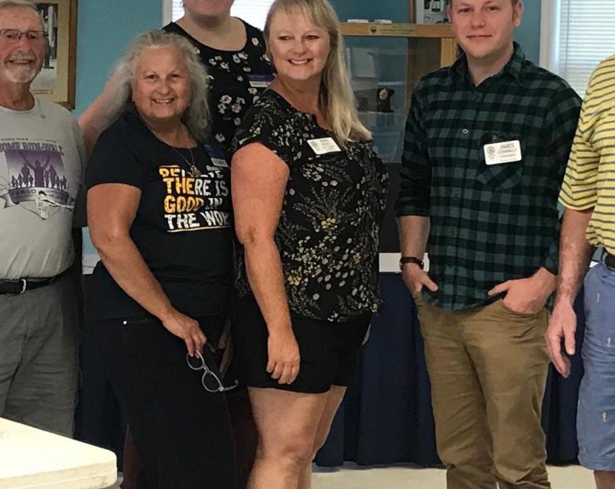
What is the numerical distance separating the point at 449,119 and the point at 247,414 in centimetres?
87

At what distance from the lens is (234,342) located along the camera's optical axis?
3.01m

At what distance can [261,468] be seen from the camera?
9.90 ft

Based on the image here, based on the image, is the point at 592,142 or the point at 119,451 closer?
the point at 592,142

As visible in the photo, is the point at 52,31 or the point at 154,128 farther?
the point at 52,31

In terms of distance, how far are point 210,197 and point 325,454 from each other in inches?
70.1

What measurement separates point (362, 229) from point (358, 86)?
4825mm

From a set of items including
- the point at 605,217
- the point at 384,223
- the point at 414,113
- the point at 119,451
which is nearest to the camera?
the point at 605,217

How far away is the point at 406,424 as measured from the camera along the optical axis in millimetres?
4588

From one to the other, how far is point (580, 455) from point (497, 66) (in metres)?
0.86

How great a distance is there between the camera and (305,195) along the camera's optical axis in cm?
288

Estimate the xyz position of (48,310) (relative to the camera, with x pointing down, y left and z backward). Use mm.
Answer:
(154, 606, -3149)

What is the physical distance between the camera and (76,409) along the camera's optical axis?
419 centimetres

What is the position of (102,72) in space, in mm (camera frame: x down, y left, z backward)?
(-967, 1149, -7589)

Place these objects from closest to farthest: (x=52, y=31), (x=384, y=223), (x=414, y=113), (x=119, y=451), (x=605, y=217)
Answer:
(x=605, y=217)
(x=414, y=113)
(x=119, y=451)
(x=384, y=223)
(x=52, y=31)

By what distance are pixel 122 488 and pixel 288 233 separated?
948 mm

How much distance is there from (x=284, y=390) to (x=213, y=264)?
0.32 m

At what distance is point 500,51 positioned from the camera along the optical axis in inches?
114

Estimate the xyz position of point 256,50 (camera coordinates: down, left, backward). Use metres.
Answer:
(-0.48, 0.13, -3.33)

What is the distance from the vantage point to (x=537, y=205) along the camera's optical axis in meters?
2.89

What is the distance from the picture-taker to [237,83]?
3255 mm

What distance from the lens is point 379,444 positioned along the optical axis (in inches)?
180

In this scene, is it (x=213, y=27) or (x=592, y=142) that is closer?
(x=592, y=142)
